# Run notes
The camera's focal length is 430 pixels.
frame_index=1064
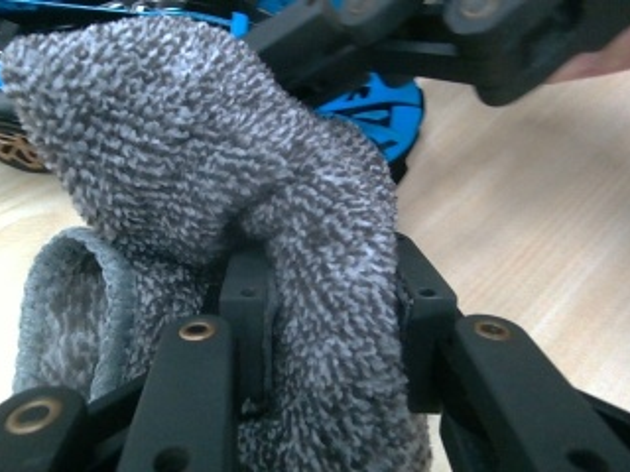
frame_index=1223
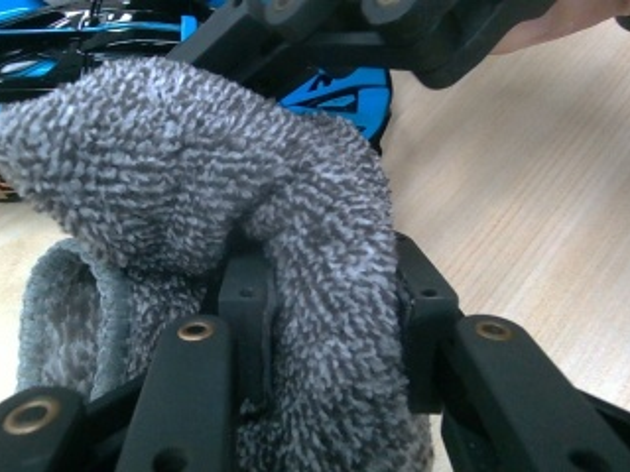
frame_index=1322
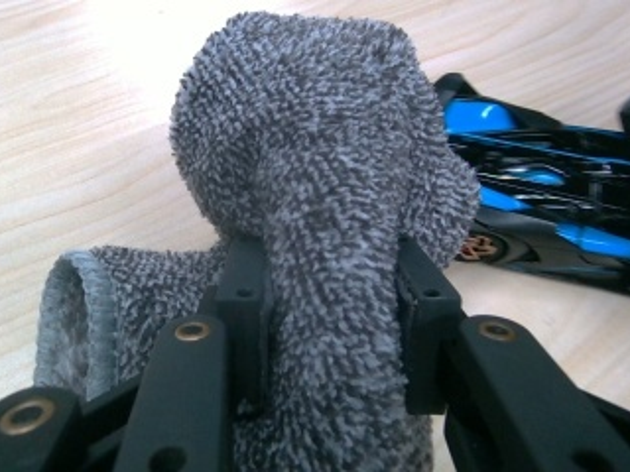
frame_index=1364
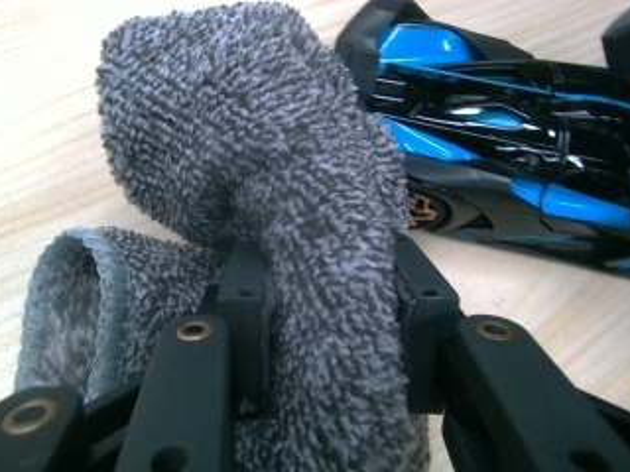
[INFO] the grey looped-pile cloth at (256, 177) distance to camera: 77 millimeters.
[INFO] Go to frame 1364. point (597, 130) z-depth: 120 millimeters.
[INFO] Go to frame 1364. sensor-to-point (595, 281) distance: 139 millimeters.
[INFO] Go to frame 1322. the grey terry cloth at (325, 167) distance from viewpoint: 75 millimeters.
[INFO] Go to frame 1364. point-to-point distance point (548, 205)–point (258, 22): 90 millimeters.
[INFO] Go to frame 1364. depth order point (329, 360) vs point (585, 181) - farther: Point (585, 181).
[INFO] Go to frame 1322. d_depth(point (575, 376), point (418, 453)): 89 millimeters.
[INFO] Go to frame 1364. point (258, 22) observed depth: 81 millimeters.
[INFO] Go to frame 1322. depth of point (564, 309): 169 millimeters.
